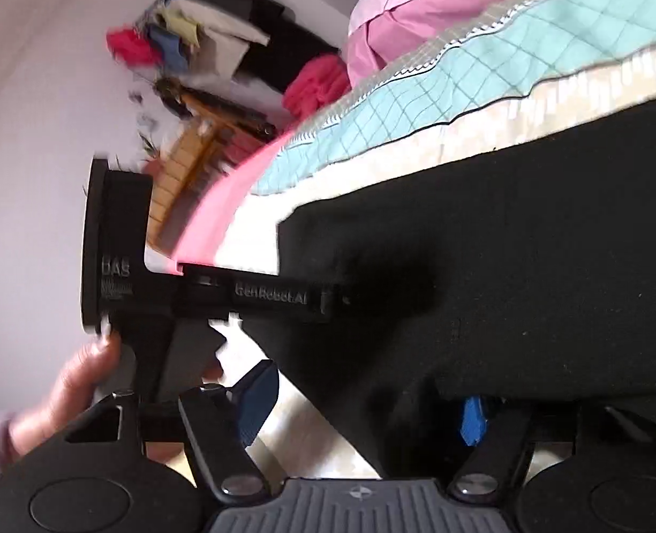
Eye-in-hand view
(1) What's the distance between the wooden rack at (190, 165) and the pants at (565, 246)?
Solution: Looks like 1.831 m.
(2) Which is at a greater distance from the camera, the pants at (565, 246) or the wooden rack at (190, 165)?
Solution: That would be the wooden rack.
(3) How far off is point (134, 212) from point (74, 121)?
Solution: Looks like 2.017 m.
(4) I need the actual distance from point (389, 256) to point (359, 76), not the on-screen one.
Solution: Around 0.912 m, point to point.
